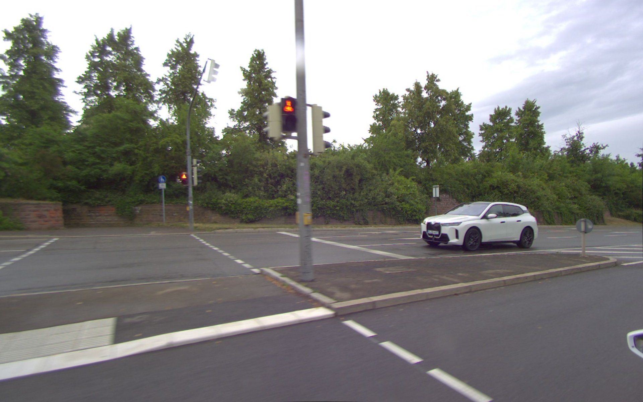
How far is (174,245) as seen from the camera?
10.7 metres

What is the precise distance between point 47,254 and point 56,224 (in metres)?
9.38

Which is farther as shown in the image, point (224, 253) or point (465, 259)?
point (224, 253)

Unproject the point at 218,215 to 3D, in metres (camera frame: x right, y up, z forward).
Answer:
(-6.58, -0.74, 20.62)

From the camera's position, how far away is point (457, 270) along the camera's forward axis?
6.57 meters

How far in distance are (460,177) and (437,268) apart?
2644 centimetres

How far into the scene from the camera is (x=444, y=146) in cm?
2985

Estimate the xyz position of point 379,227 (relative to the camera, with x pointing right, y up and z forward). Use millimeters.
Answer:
(3198, -1363, 19124)

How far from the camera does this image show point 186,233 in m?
13.8

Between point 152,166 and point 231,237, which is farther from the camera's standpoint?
point 152,166

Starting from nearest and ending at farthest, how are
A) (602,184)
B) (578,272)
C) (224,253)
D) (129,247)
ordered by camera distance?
(578,272) < (224,253) < (129,247) < (602,184)

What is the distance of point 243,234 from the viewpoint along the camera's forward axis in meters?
14.3

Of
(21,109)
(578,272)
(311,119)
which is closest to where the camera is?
(311,119)

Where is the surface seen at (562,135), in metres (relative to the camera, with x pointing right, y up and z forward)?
(30.69, 8.37, 42.51)

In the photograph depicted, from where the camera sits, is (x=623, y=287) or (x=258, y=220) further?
(x=258, y=220)

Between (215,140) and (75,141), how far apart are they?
8.10m

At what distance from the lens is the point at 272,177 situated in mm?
21791

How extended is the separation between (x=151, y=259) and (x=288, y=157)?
15355 millimetres

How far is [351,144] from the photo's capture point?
27676 millimetres

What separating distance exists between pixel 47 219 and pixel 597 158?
49.3 meters

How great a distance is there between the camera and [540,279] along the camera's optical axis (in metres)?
6.62

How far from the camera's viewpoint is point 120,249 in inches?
371

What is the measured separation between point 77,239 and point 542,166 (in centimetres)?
3877
